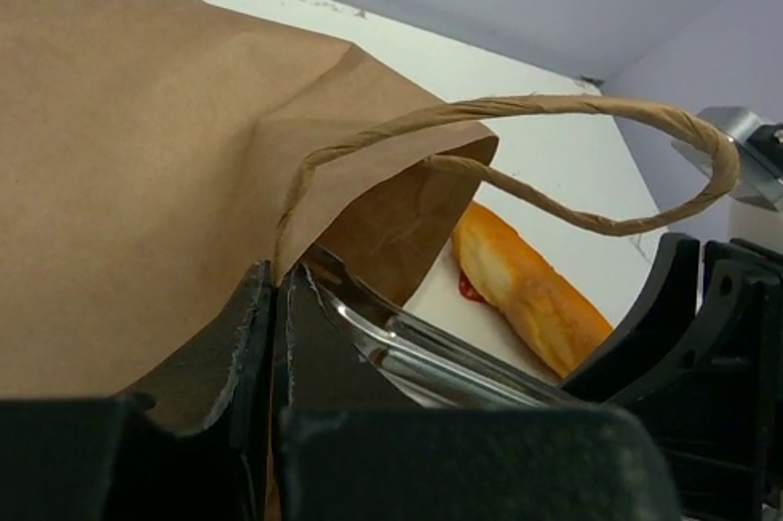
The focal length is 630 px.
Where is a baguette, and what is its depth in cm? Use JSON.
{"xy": [548, 314], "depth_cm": 50.1}
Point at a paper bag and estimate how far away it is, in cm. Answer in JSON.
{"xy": [55, 146], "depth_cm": 29.9}
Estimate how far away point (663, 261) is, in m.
0.290
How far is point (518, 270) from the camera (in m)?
0.510
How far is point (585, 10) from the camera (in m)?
0.811
